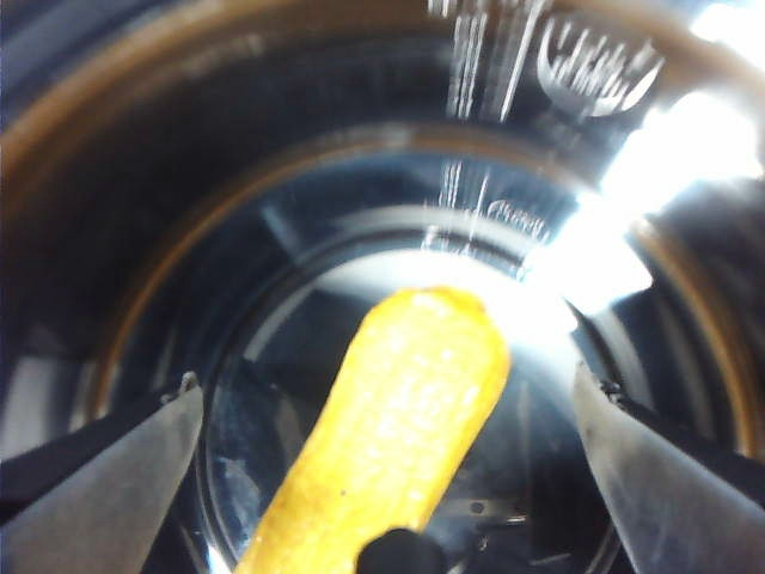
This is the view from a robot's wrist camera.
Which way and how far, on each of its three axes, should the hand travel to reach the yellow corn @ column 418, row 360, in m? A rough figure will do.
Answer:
0.01 to the right / 0.01 up / 0.00 back
